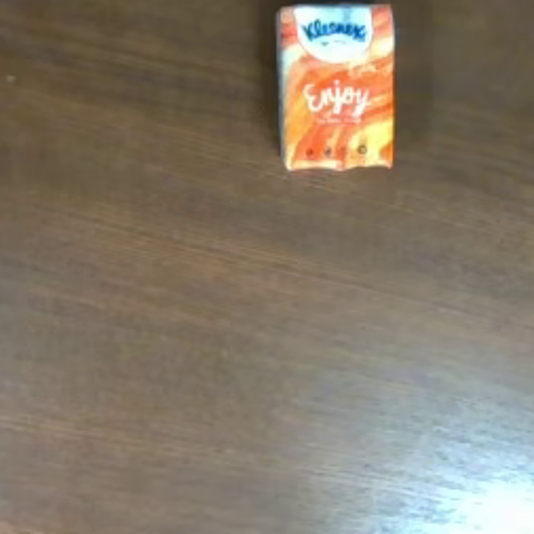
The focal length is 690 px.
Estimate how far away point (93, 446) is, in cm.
34.1
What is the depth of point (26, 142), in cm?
32.5
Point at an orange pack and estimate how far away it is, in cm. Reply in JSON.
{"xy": [336, 39], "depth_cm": 30.8}
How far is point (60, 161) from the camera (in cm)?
32.8
